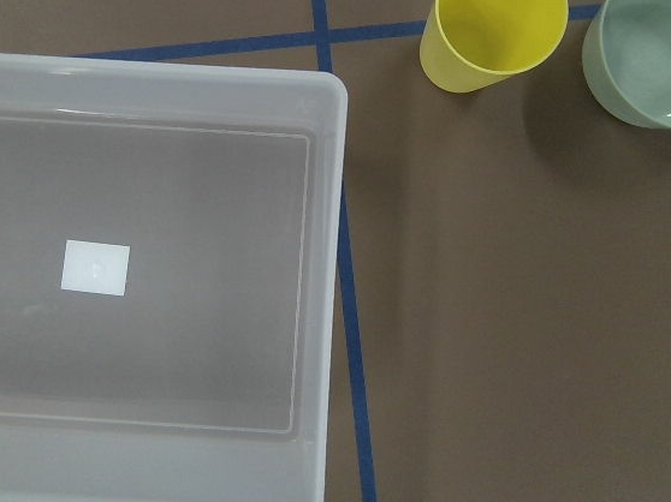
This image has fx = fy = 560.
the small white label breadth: 4.4 cm
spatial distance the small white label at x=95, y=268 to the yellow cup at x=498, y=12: 33.1 cm
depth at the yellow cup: 38.4 cm
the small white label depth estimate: 39.3 cm
